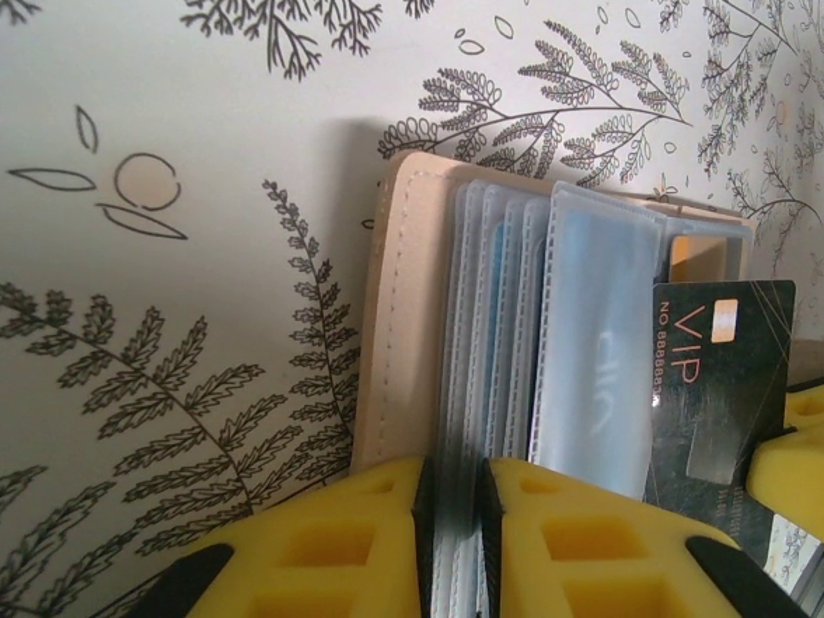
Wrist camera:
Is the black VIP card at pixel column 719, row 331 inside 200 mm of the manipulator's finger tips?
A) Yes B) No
A
